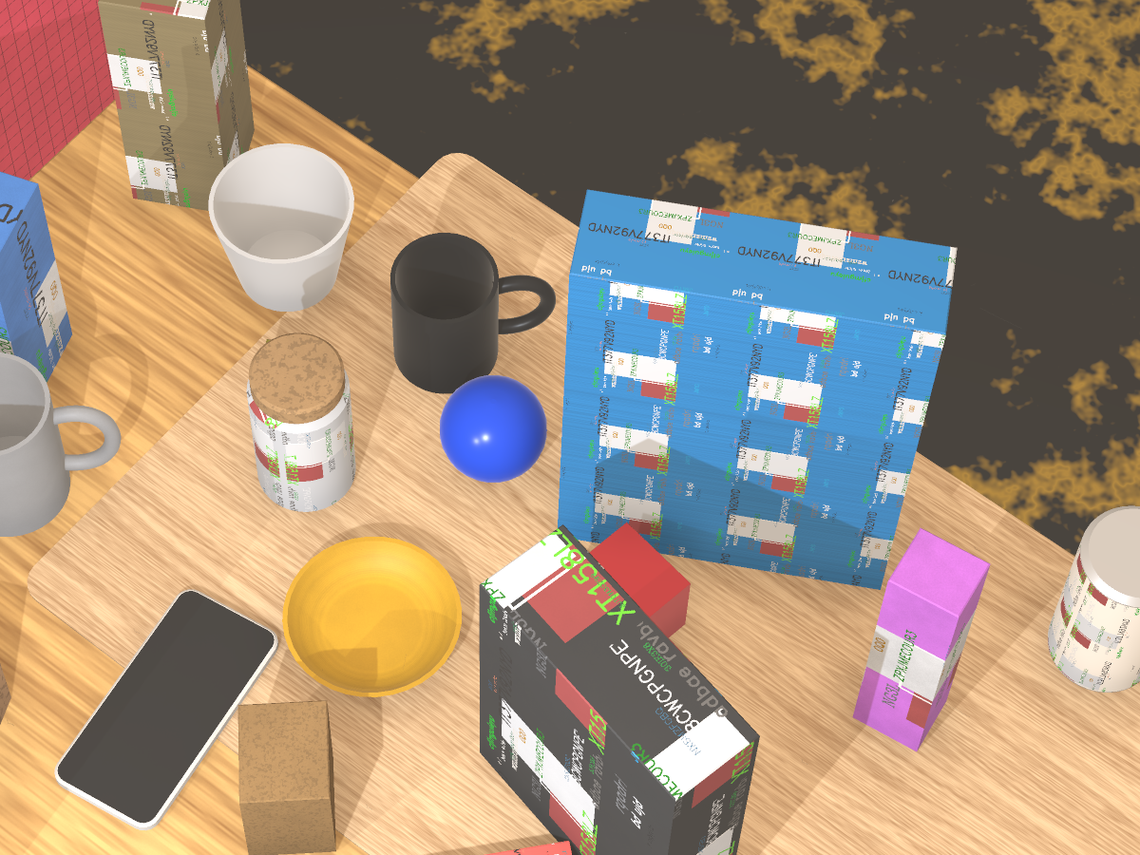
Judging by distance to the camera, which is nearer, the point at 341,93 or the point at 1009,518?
the point at 1009,518

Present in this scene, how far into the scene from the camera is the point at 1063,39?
2.817m

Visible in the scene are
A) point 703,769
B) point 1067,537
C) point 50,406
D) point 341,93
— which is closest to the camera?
point 703,769

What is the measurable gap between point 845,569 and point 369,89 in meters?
1.109

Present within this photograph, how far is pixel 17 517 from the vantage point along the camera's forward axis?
179.7 centimetres

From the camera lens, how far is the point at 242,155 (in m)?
1.869

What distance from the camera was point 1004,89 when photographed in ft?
9.136

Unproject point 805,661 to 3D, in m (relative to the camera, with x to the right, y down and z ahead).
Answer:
(0.142, 0.142, 1.786)

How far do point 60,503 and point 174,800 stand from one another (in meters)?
0.212

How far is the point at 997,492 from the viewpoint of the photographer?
256.6 cm

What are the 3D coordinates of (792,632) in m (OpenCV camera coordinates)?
(0.136, 0.125, 1.796)

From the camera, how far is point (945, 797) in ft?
5.720

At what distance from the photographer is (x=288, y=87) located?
276.4 centimetres

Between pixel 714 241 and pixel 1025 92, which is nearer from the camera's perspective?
pixel 714 241

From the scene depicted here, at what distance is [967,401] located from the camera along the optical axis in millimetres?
2611

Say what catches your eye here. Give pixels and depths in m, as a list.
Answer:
- box [920, 638]: 1.645 m

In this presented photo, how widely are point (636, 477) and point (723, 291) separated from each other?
0.210 m

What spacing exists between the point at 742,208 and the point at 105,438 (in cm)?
104.1
